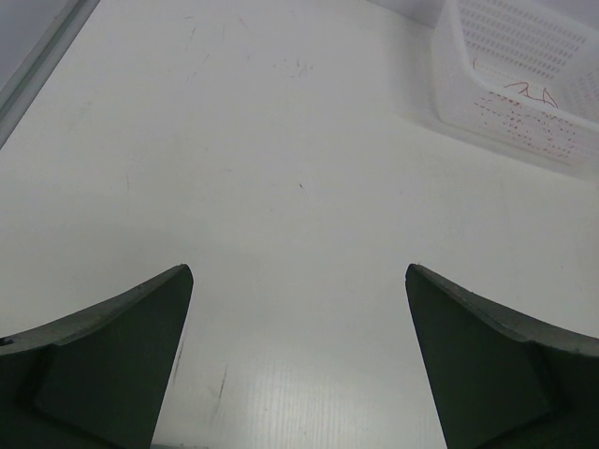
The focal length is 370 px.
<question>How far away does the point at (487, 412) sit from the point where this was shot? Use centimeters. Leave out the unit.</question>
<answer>8.3</answer>
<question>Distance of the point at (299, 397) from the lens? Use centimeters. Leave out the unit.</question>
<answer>33.1</answer>
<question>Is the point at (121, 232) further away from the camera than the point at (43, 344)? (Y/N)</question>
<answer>Y</answer>
